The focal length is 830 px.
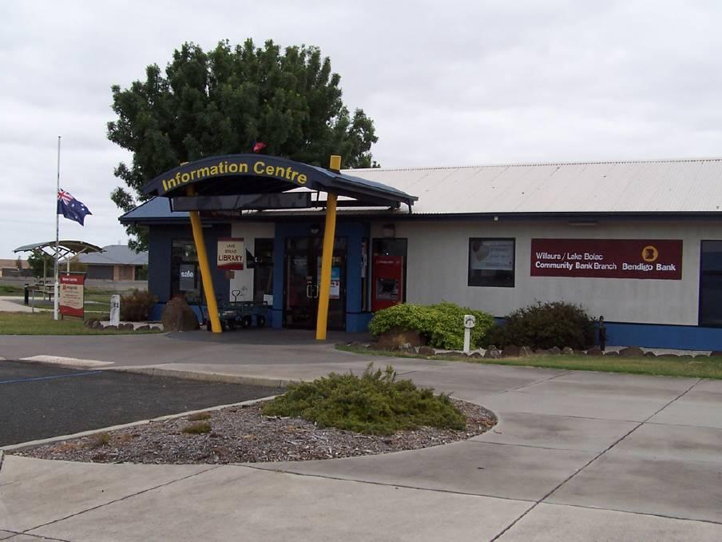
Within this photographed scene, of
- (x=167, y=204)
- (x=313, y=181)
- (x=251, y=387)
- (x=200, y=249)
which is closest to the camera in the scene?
(x=251, y=387)

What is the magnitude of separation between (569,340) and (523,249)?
3.18 meters

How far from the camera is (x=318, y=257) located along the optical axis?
76.6 ft

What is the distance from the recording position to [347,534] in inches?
231

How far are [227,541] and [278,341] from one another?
14.6 m

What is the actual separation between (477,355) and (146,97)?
916 inches

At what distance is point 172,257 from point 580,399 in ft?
56.2

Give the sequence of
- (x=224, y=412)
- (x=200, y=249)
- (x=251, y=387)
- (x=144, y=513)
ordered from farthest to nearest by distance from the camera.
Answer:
1. (x=200, y=249)
2. (x=251, y=387)
3. (x=224, y=412)
4. (x=144, y=513)

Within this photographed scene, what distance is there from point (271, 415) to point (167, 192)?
1192 centimetres

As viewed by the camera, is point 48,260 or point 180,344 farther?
point 48,260

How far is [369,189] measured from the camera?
19.3 metres

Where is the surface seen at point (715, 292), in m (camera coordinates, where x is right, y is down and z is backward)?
(8.12, 0.49, -19.11)

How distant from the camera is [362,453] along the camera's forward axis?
329 inches

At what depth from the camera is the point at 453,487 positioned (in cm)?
704

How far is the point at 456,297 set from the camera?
858 inches

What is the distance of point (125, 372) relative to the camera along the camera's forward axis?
15016mm

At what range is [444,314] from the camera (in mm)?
19579

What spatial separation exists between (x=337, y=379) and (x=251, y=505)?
3936 millimetres

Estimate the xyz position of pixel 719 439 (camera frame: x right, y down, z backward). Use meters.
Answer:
(3.90, 1.83, -9.08)

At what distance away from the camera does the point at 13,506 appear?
22.2 feet

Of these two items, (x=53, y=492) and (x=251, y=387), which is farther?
(x=251, y=387)

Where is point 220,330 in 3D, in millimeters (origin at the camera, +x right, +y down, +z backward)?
(-3816, 1619, -22477)

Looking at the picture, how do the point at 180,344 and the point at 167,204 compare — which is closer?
the point at 180,344
